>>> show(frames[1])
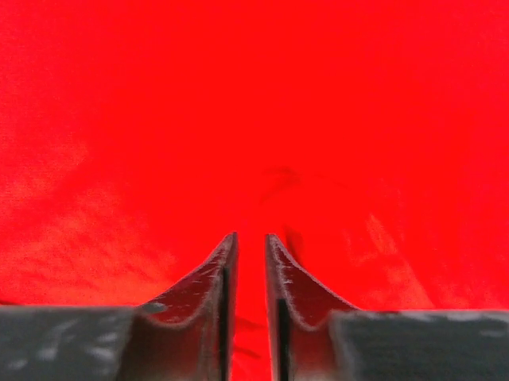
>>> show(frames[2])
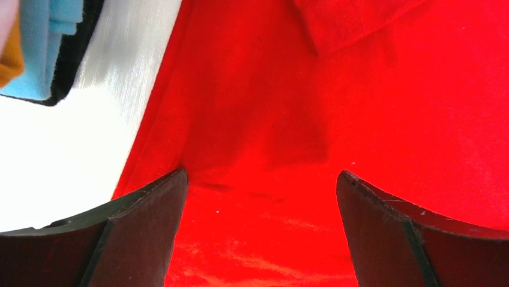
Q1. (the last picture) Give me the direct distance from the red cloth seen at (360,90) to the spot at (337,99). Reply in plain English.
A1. They're about 1.4 cm apart.

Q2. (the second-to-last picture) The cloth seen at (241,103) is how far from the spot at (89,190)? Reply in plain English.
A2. Close to 12.4 cm.

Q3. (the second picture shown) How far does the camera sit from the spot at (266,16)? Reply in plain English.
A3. I'd estimate 12.2 cm.

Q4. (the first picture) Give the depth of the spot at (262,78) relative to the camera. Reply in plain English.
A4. It's 17.3 cm away.

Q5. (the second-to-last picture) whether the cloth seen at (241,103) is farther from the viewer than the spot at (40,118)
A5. nope

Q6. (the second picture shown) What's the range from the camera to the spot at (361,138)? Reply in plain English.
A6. The spot at (361,138) sits about 15.1 cm away.

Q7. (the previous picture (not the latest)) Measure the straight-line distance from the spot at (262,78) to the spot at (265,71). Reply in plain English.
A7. My estimate is 0.4 cm.

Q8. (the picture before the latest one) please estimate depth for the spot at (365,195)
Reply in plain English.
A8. 19.0 cm, roughly.

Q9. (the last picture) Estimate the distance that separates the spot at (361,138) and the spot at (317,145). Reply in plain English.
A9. Straight line: 2.6 cm.

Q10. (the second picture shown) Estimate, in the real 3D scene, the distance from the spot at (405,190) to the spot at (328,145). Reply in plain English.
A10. Close to 6.3 cm.

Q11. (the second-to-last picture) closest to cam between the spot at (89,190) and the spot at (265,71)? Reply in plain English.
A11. the spot at (265,71)

